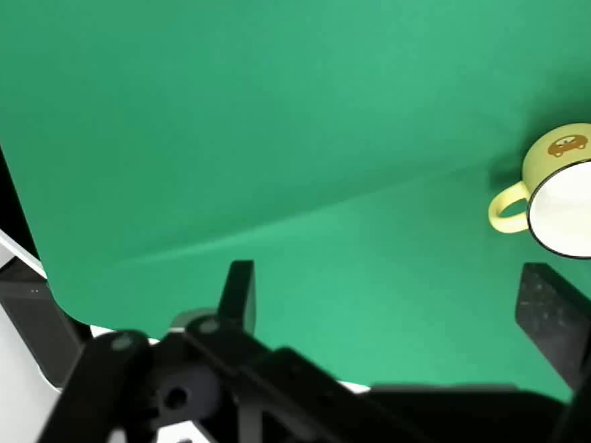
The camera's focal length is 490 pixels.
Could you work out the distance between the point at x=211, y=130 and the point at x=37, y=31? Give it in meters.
It's about 0.209 m.
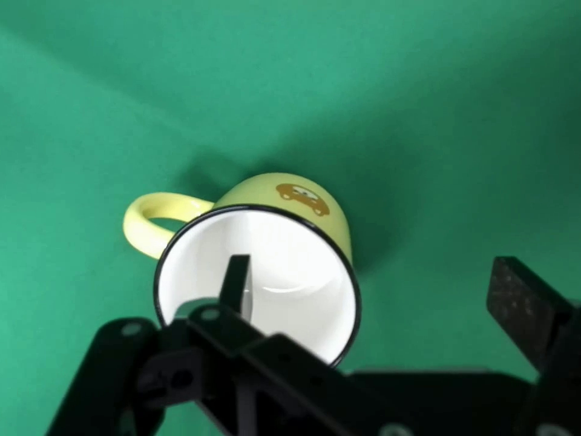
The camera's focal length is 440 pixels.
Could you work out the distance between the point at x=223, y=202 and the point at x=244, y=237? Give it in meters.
It's about 0.044 m.
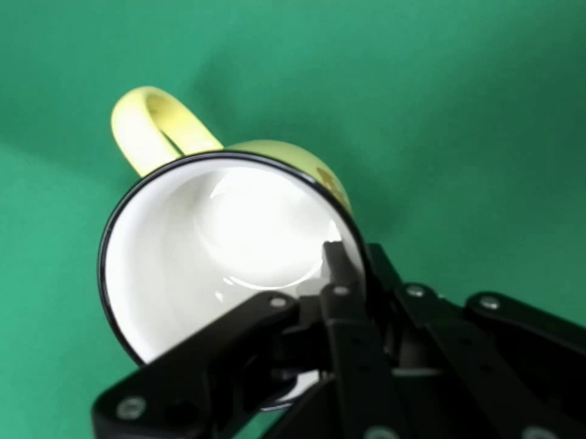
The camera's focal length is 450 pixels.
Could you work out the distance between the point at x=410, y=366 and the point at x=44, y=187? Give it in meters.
It's about 0.217 m.
